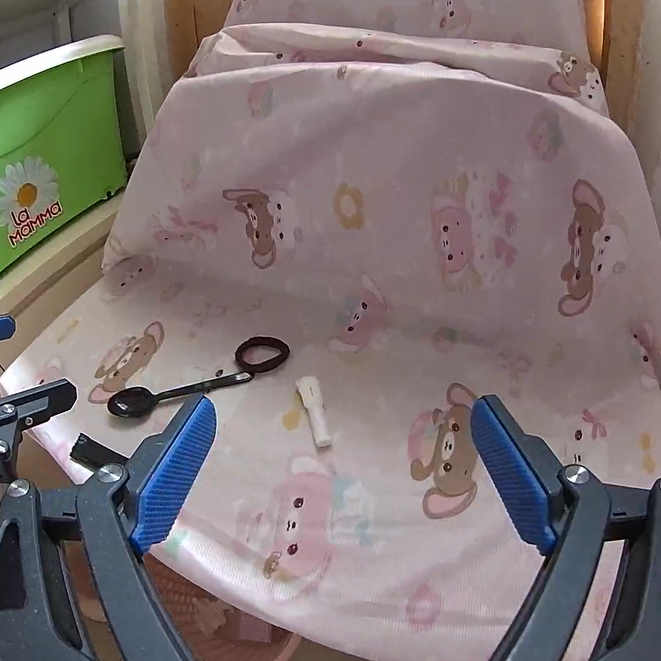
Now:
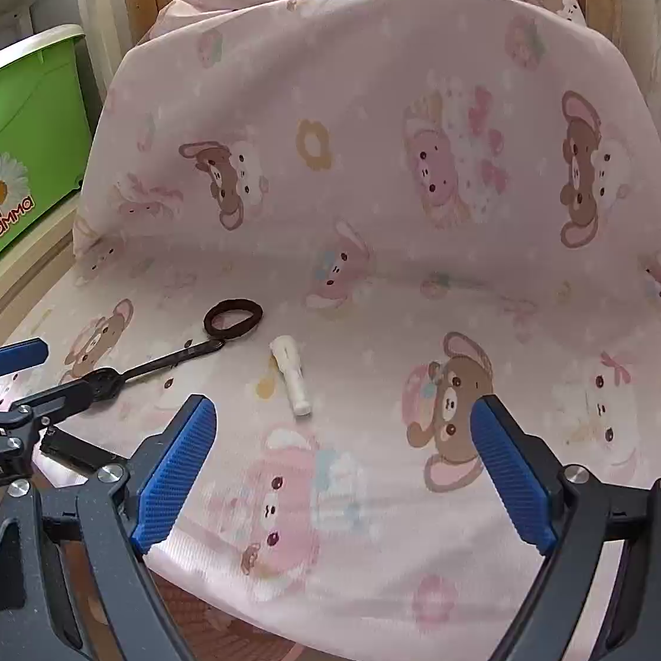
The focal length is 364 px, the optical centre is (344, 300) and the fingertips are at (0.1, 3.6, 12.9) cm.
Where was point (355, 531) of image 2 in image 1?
[362, 546]
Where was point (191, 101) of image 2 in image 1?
[238, 150]
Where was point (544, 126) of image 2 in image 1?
[554, 212]
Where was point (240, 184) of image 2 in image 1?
[275, 229]
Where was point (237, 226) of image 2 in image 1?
[268, 266]
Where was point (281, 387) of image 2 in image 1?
[305, 420]
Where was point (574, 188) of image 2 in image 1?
[574, 266]
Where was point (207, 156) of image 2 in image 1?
[246, 200]
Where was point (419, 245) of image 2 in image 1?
[433, 303]
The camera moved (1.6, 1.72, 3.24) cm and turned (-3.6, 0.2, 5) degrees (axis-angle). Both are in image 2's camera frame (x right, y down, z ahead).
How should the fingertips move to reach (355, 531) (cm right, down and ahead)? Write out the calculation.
Match in image 1: (362, 546)
Lens distortion: too large to triangulate
Estimated depth ≈ 14.1 cm
Right of the camera ≈ 0.5 cm
Down from the camera ≈ 10.5 cm
From the fingertips = (right, down, depth) - fingertips = (0.5, 10.5, 14.1) - (0.1, 3.6, 12.9) = (0.4, 6.9, 1.2) cm
Between the fingers? no
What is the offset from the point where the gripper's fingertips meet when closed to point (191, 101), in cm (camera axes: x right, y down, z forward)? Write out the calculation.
Match in image 1: (238, 150)
Lens distortion: too large to triangulate
Estimated depth ≈ 20.8 cm
Right of the camera ≈ -10.6 cm
Down from the camera ≈ -13.7 cm
From the fingertips = (right, down, depth) - fingertips = (-10.6, -13.7, 20.8) - (0.1, 3.6, 12.9) = (-10.7, -17.3, 7.9) cm
Between the fingers? no
